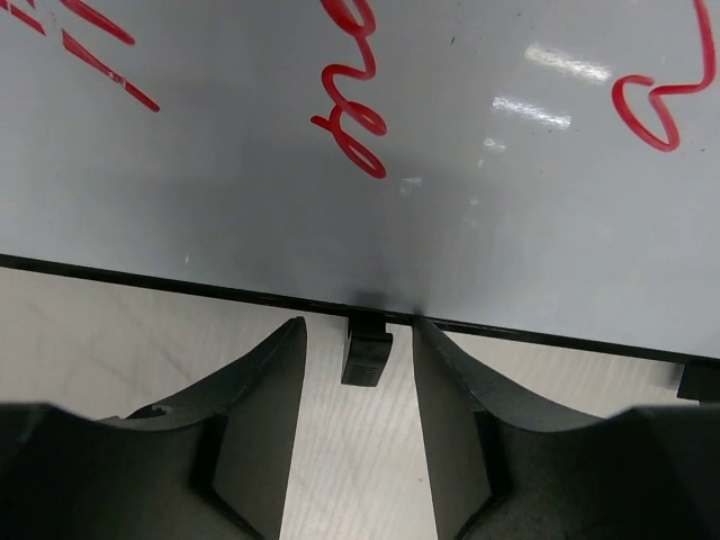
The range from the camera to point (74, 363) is 170 mm.
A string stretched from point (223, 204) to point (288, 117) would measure 34 mm.
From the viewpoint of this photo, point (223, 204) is 135 mm away.
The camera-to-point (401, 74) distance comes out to 116 mm.
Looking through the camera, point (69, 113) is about 121 mm away.
